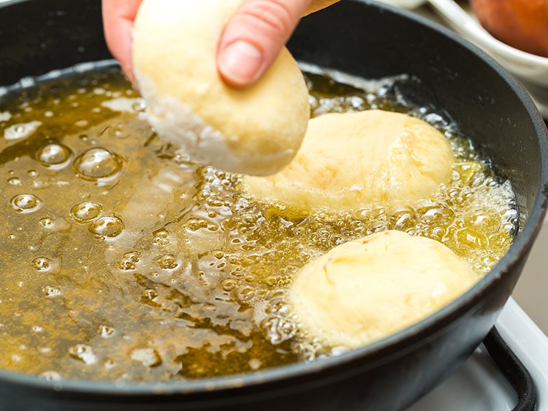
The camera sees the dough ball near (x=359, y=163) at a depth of forty-three centimetres.
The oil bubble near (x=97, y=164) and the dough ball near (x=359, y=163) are eleven centimetres apart.
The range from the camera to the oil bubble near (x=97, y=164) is forty-six centimetres.
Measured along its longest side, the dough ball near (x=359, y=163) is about nine centimetres.
